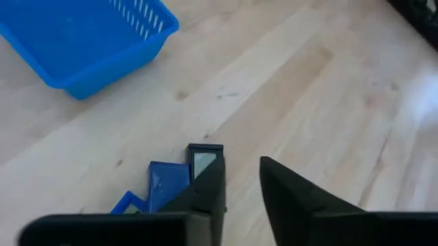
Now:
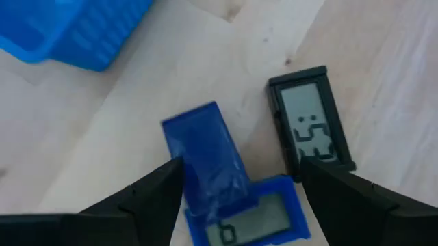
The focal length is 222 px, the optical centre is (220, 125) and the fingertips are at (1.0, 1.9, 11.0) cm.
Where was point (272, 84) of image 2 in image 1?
[190, 147]
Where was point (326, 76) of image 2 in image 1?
[222, 150]
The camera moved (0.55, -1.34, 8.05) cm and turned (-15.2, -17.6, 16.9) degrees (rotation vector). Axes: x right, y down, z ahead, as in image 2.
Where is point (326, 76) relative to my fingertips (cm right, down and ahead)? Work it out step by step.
Match in image 1: (222, 150)
Lens distortion: small
Corrected for the turn = (222, 150) rotated by (15.2, 17.6, -16.9) degrees = (291, 78)
Disparity in x = 291 - 326 = -35 px
Pixels from centre = 291 - 220 = 71 px
Depth = (focal length * move right - pixels from centre * move ahead) / disparity = (222 * 0.55 - 71 * 8.05) / (-35) = (122.1 - 571.55) / (-35) = -449.45 / (-35) = 12.8 cm
Right of the camera = (x - centre x) * depth / focal length = (326 - 220) * 12.8 / 222 = 6.1 cm
Down from the camera = (y - centre y) * depth / focal length = (76 - 125) * 12.8 / 222 = -2.8 cm
Offset = (right, down, depth) - fingertips = (6.1, -2.8, 12.8) - (1.0, 1.9, 11.0) = (5.1, -4.7, 1.8) cm
Would closing now pinch that exact spot? no
